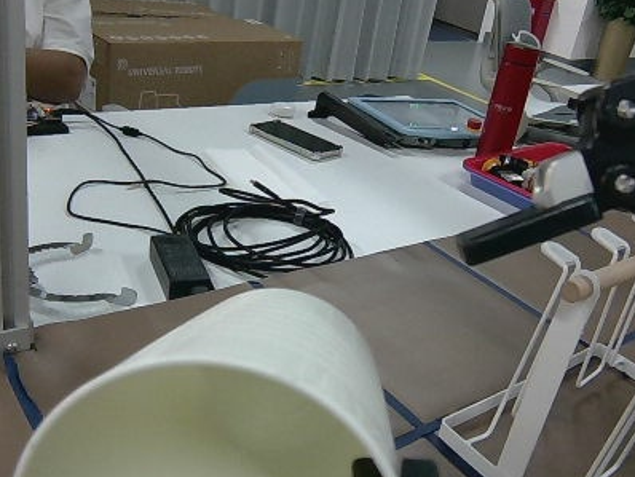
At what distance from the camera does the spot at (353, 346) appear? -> 19.5 cm
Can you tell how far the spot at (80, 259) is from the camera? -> 85.6 cm
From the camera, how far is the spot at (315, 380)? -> 15.2 cm
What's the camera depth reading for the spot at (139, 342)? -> 60.7 cm
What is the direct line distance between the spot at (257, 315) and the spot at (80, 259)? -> 71.5 cm
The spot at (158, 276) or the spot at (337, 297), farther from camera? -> the spot at (158, 276)
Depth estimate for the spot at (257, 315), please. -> 18.8 cm
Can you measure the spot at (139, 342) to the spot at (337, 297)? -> 20.2 cm
